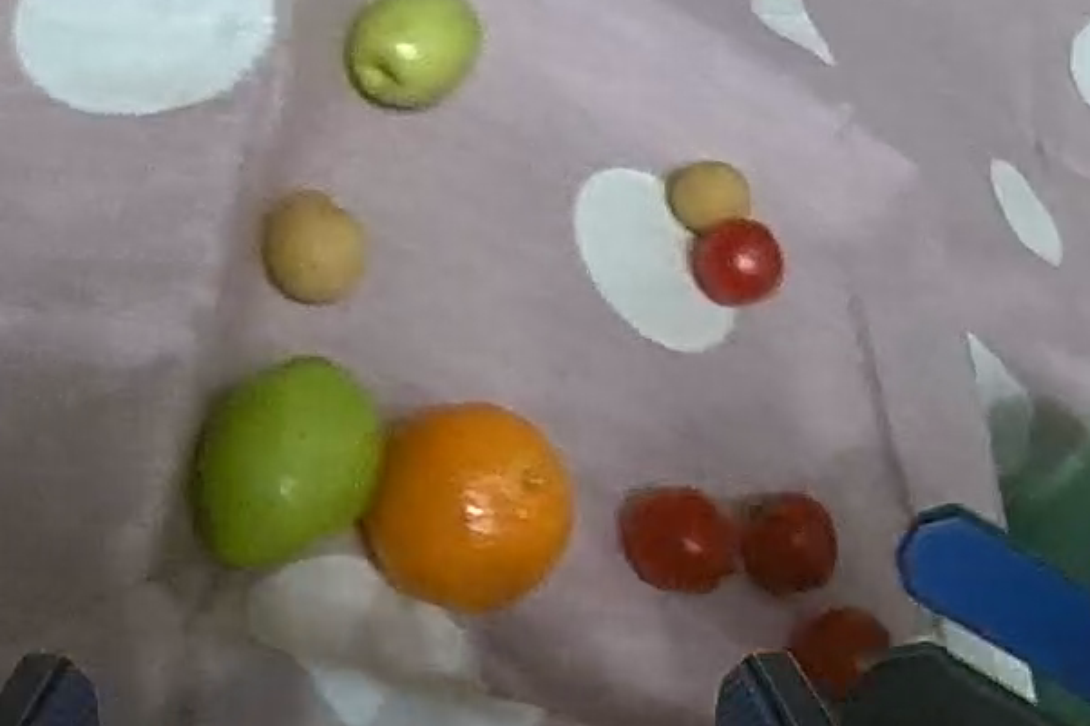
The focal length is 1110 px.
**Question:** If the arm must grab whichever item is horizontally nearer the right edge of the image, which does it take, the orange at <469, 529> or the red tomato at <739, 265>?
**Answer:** the red tomato

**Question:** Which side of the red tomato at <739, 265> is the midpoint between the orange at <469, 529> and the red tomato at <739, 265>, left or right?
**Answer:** left

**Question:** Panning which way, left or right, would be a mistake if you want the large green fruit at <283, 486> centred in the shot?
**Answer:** right

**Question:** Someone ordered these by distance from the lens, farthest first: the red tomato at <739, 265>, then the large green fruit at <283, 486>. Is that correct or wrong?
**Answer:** correct

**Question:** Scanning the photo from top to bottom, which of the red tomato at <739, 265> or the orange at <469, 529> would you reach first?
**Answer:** the red tomato

